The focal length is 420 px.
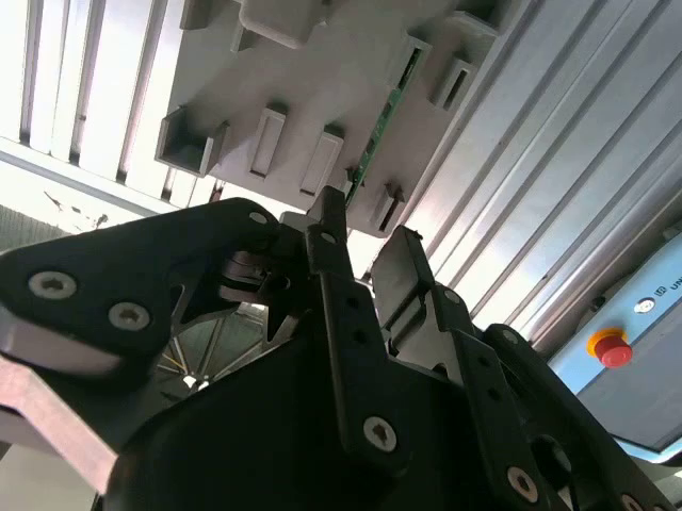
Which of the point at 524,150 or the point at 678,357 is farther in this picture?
the point at 678,357

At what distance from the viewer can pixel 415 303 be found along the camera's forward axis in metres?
0.126

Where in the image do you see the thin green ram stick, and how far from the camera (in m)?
(382, 120), 0.321 m

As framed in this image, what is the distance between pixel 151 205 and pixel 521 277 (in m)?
0.351

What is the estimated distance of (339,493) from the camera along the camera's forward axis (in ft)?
0.204

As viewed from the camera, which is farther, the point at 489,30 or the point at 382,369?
the point at 489,30

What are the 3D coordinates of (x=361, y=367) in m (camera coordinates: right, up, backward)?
(0.004, -0.021, -0.078)

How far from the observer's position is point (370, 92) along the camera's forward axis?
0.316 metres

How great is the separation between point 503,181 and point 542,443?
29.4 cm

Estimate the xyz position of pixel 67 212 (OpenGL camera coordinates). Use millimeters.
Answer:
(-246, 36, -379)

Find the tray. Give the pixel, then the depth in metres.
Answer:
[310, 64], 0.306 metres

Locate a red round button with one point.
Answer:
(609, 346)

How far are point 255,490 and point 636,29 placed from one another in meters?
0.379

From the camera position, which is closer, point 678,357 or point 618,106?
point 618,106

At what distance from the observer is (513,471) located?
0.072 m

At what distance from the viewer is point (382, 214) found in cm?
34.3

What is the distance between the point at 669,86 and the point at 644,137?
3.9 cm

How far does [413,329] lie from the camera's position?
12.3 cm

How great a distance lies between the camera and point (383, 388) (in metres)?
0.076

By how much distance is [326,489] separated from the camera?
0.062m
